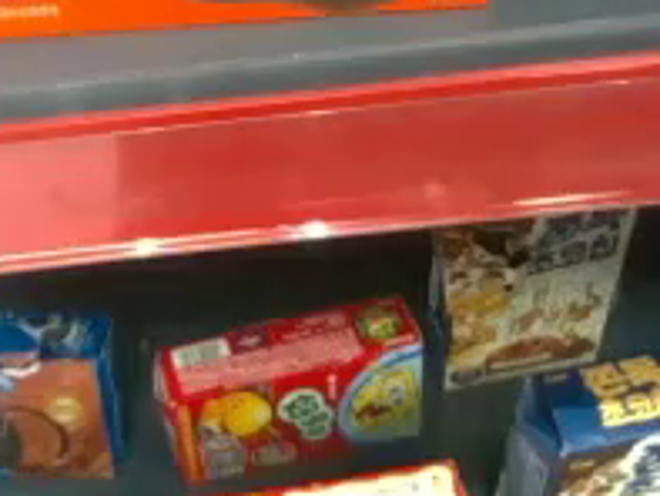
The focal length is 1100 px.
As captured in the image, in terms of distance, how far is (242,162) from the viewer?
25.3cm

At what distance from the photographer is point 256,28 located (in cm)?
26.7

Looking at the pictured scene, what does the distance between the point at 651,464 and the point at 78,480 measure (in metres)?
0.284

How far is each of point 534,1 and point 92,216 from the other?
0.377 feet

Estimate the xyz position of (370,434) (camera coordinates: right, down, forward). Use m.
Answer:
(0.020, 0.097, 0.567)

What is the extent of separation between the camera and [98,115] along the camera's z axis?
25.3 centimetres

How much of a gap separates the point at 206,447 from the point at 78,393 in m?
0.070

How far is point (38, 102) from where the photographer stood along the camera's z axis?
25.5cm

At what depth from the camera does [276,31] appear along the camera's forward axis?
0.265 m

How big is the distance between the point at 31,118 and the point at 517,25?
0.115 meters

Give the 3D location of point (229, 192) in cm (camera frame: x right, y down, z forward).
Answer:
(-2.4, -1.3, 25.5)

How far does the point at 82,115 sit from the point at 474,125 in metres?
0.090

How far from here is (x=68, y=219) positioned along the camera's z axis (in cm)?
25.6

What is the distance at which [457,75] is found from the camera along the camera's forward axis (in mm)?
254

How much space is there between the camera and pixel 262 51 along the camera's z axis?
25.9 centimetres

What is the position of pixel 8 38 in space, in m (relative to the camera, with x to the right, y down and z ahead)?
(-0.079, -0.051, 0.267)

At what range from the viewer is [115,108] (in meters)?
0.257
